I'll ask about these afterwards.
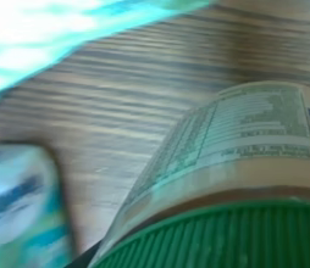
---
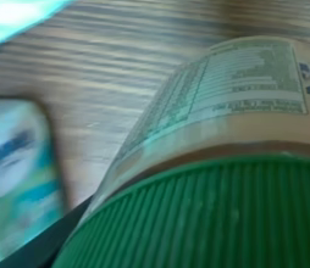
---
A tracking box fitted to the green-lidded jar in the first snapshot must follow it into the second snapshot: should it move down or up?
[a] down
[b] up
b

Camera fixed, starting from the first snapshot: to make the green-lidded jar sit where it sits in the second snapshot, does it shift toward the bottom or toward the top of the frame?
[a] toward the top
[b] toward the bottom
a

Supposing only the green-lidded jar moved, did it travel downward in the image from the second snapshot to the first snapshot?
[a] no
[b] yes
b

